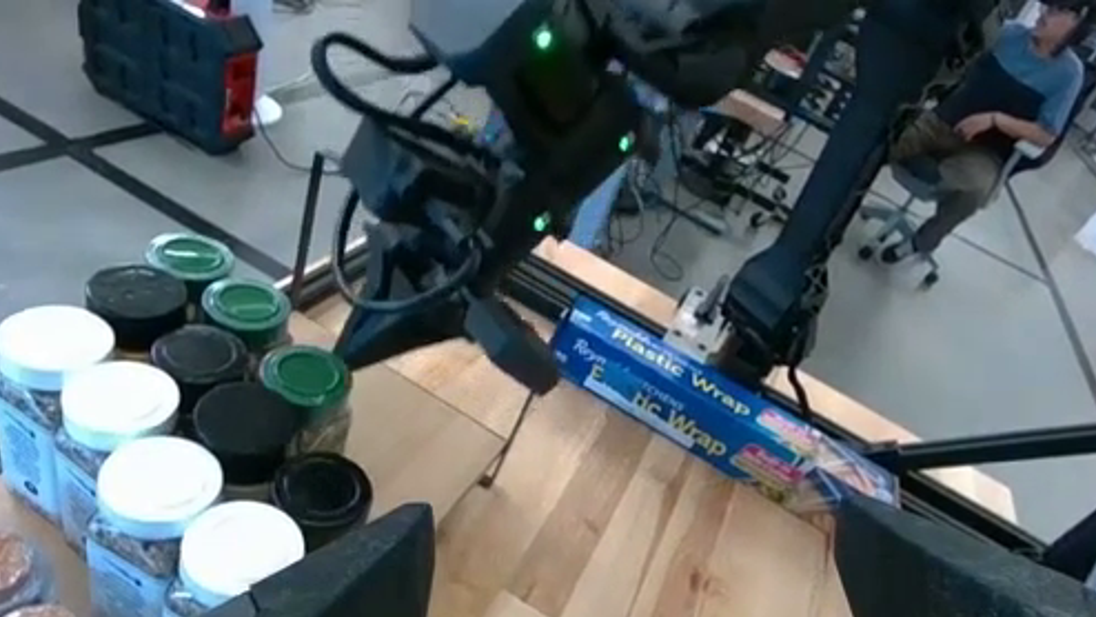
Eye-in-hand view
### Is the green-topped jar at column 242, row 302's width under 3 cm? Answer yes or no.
No.

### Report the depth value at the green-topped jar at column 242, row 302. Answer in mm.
~382 mm.

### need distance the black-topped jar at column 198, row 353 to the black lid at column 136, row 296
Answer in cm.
~4.7 cm.

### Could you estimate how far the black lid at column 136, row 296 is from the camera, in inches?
~14.0 in.

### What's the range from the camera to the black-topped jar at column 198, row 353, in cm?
~34.7 cm.

